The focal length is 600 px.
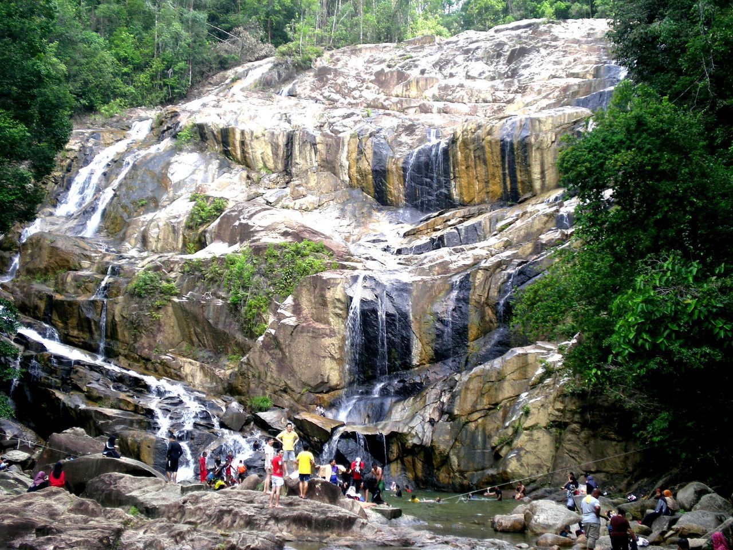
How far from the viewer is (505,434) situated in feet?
63.9

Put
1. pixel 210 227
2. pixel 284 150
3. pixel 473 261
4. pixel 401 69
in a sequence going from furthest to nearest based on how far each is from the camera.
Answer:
pixel 401 69, pixel 284 150, pixel 210 227, pixel 473 261

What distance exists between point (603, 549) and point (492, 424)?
9.16 metres

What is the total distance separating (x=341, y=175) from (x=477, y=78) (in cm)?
1314

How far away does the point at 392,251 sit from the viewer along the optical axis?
30.1 m

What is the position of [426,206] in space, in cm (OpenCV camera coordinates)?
(343, -389, 3425)

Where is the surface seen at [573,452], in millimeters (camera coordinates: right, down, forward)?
(6320, 5411, 18406)

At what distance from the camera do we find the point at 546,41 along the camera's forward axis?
42781mm

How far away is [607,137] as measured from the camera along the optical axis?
50.0ft

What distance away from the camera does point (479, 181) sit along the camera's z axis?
3266 cm

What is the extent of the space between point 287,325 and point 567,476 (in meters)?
12.3

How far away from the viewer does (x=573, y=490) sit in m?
16.0

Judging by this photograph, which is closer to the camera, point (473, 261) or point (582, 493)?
point (582, 493)

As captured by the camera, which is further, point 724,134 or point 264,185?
point 264,185

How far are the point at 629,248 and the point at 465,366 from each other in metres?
9.98

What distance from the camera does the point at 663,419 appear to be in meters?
13.2

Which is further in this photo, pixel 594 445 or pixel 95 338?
pixel 95 338

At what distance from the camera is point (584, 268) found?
1667 cm

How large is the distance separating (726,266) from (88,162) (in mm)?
36832

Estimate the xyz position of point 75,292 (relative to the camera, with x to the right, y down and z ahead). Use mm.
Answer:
(-13502, 810, 27953)

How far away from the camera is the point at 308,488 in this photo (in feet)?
42.8

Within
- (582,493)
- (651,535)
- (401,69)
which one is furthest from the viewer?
(401,69)

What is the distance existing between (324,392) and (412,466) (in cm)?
506
